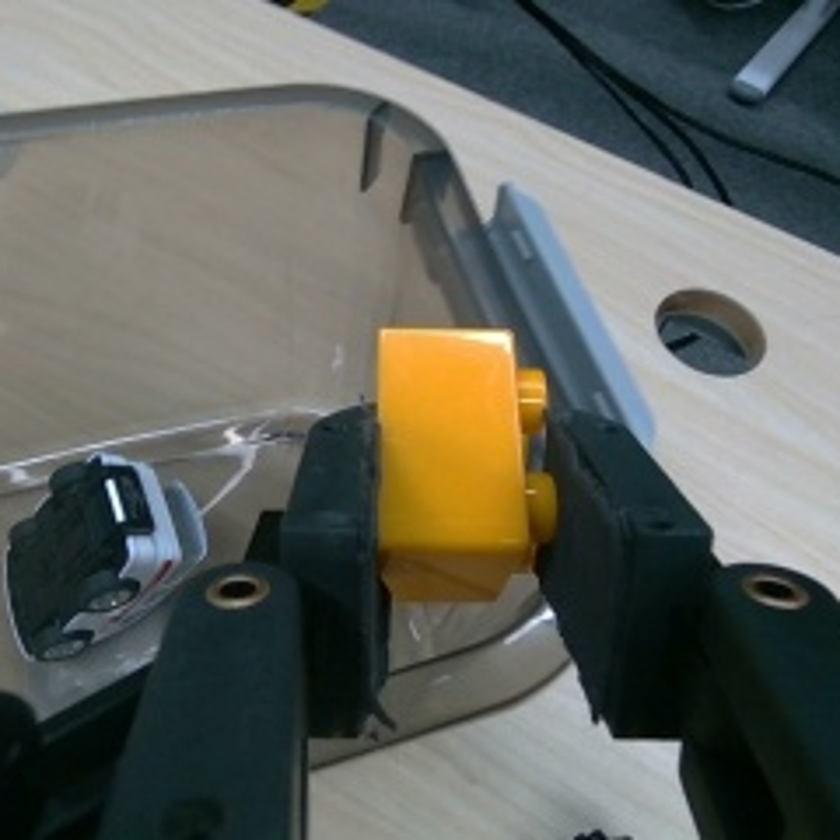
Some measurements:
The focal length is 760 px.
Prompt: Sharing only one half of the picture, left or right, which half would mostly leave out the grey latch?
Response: left

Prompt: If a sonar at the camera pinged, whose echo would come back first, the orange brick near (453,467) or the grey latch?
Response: the orange brick

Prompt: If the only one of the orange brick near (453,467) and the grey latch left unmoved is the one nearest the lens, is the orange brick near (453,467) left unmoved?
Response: yes

